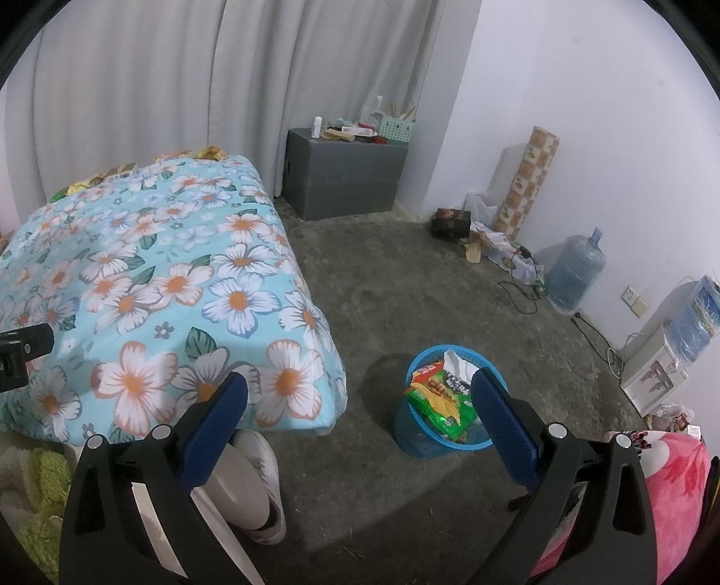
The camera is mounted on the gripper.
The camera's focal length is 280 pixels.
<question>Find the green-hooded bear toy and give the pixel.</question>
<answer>No green-hooded bear toy in this image.</answer>
<question>distance camera the blue bin
A rough figure will do. Write numbers in words.</question>
<answer>Forty-seven centimetres.</answer>
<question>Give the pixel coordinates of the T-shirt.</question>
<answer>Not found.</answer>
